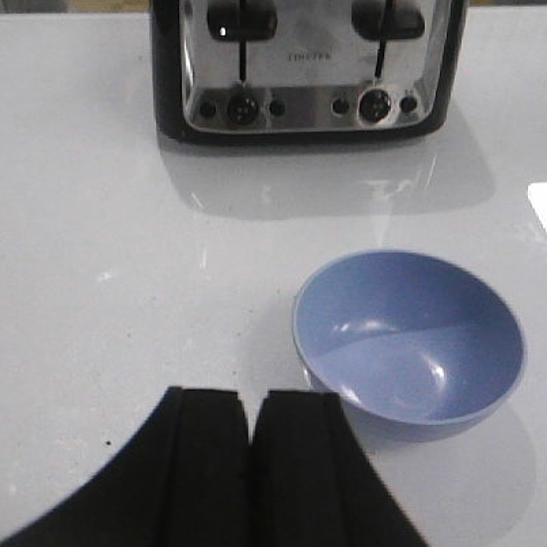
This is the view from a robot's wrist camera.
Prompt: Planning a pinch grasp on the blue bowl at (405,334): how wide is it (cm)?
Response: 13.2 cm

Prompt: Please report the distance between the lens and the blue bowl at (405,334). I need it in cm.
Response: 44.8 cm

